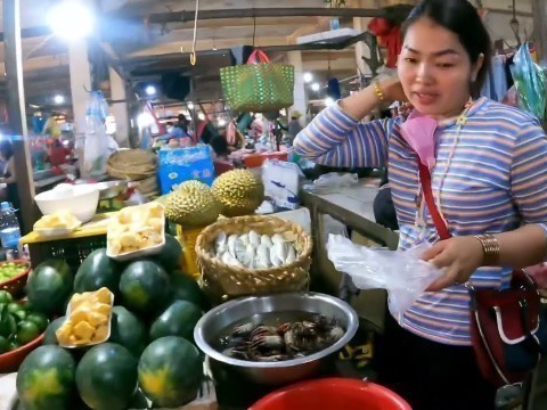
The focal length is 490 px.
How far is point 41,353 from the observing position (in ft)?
6.97

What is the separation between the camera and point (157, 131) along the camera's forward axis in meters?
10.6

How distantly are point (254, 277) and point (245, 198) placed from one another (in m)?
1.38

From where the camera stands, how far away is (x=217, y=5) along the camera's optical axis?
27.0ft

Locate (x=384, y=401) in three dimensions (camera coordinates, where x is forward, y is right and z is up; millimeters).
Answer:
(1600, 366, -648)

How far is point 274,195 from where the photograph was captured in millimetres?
4555

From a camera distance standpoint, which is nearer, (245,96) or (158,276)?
(158,276)

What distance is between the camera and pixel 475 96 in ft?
5.32

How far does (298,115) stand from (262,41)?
74.8 inches

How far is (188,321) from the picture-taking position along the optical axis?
238 cm

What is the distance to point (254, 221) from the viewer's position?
3276mm

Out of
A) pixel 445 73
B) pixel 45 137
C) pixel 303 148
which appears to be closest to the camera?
pixel 445 73

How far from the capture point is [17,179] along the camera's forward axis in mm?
3317

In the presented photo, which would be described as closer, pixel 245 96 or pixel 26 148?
pixel 26 148

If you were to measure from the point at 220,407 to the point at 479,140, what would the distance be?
148 centimetres

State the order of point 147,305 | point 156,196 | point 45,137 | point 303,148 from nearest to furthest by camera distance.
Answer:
point 303,148, point 147,305, point 156,196, point 45,137

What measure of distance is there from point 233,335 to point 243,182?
5.64 ft

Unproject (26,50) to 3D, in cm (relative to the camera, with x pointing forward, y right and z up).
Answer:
(930, -457, 286)

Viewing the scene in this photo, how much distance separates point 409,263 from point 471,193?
29 centimetres

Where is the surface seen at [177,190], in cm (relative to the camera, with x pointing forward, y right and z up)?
(355, -69, 10)

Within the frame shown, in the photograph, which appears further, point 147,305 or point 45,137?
point 45,137

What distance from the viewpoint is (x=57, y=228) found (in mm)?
2849

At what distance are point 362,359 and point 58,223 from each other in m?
1.85
